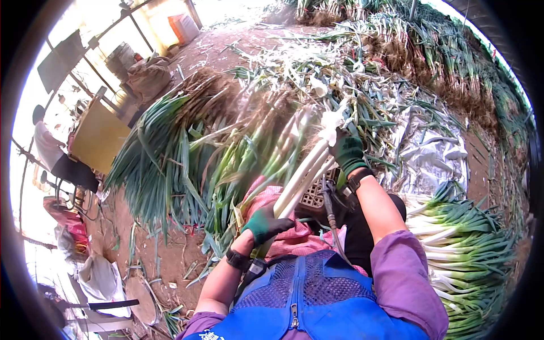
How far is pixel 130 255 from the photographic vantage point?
0.958 m

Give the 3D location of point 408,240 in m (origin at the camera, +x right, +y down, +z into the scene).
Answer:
(0.241, 0.120, 0.232)

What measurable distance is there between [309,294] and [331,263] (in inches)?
3.42

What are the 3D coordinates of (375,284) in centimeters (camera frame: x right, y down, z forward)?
(18.2, 19.9, 23.1)

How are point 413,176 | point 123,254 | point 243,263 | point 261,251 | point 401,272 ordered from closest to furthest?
point 401,272 < point 243,263 < point 261,251 < point 413,176 < point 123,254

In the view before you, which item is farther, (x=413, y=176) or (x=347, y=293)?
(x=413, y=176)

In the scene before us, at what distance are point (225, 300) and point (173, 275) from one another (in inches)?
35.20

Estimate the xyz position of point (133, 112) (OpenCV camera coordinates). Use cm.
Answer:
(-144.5, -63.6, 124.9)

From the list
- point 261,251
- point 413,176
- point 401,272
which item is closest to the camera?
point 401,272

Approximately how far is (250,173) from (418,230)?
834 millimetres

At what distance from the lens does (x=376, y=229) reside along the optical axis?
327 millimetres

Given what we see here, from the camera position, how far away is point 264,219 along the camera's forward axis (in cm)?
40.3

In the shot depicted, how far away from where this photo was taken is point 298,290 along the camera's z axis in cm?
23.8

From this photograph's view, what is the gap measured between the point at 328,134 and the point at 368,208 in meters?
0.223

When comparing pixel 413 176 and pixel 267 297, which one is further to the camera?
pixel 413 176

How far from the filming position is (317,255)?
1.441ft

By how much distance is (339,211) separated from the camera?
81.0 centimetres

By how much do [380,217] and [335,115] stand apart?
0.291 metres

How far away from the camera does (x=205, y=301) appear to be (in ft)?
0.976

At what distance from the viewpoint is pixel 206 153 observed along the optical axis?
2.690 feet

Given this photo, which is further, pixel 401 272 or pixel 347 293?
pixel 347 293

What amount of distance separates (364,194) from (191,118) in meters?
0.893

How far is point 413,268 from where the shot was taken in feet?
0.594
